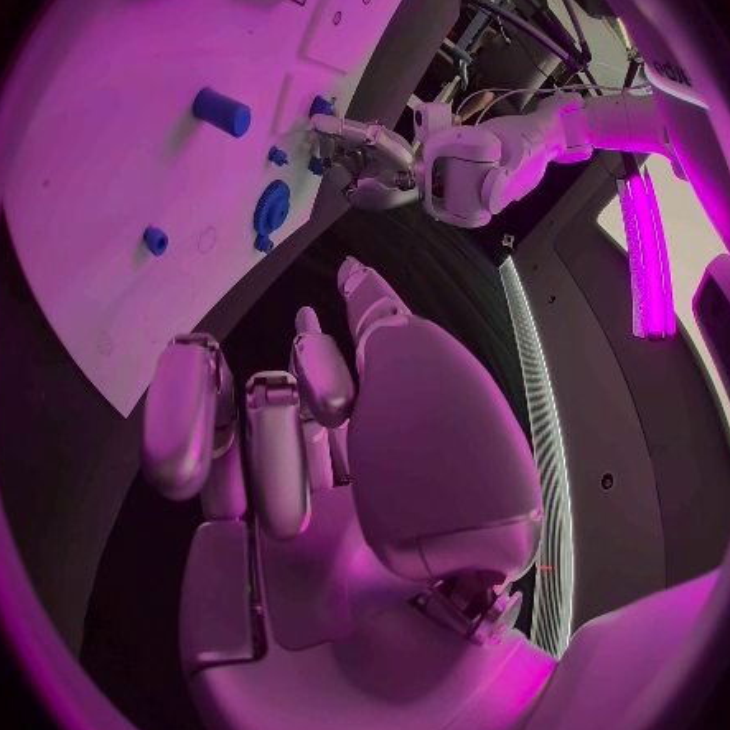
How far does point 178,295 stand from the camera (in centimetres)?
16.5

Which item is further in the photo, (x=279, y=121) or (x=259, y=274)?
(x=259, y=274)

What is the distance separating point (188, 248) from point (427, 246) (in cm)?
161.1

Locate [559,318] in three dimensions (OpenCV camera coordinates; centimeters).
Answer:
(164.6, -29.7, 144.0)

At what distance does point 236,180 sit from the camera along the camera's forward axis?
0.524ft

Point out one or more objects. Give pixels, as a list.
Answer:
- board (127, 206)

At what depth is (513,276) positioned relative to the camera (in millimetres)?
2259

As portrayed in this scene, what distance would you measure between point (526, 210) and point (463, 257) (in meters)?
1.464

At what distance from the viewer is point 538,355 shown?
1.516 metres

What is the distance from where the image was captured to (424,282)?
1.237 meters

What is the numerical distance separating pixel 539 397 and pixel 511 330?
0.681 meters

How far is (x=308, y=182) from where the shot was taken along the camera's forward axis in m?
0.299

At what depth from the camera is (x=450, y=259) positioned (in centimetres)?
165.5

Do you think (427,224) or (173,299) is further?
(427,224)

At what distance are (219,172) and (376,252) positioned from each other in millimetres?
1033

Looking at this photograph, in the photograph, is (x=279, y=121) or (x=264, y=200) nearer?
(x=279, y=121)

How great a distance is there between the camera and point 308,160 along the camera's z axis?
25.9cm

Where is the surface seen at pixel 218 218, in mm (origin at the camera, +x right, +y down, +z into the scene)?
(-140, -110, 166)
